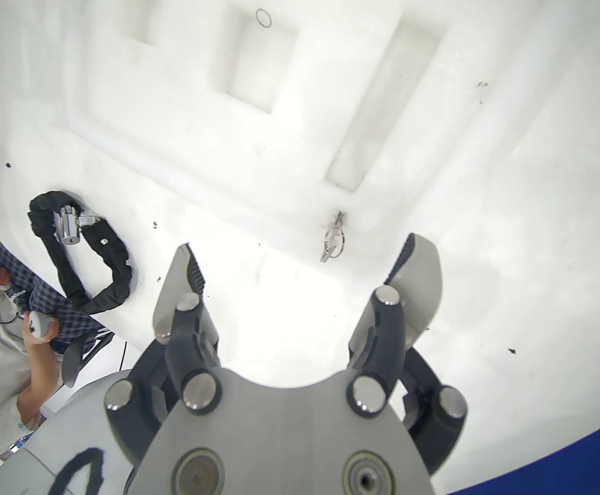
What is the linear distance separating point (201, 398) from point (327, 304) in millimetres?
187

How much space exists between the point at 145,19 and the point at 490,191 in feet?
0.90

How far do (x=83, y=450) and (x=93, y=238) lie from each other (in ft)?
1.20

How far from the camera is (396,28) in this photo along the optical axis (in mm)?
108

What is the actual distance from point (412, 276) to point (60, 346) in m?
0.98

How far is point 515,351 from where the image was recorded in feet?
0.60

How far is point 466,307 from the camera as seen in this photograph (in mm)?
184

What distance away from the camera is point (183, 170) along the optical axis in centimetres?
18.2

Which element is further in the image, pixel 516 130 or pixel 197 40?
pixel 197 40

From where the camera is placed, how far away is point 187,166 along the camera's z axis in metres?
0.18

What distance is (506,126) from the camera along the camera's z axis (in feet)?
0.35

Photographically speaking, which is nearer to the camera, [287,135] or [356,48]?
[356,48]

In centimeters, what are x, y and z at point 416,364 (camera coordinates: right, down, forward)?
(4.9, 5.0, 8.4)

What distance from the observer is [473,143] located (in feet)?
0.38

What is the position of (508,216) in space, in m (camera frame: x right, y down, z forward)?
(0.156, -0.015, 0.149)

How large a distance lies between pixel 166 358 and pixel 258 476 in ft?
0.15

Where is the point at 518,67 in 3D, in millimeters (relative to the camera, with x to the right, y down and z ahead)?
(111, -83, 95)

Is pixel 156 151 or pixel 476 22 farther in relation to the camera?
pixel 156 151

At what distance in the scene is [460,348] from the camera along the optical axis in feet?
0.66

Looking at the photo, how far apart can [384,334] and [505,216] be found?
152 millimetres

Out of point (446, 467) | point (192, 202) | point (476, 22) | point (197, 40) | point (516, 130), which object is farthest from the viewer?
point (446, 467)

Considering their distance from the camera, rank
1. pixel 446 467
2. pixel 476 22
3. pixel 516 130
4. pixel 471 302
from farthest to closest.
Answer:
pixel 446 467 > pixel 471 302 > pixel 516 130 > pixel 476 22

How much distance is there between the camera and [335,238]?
15.5 centimetres
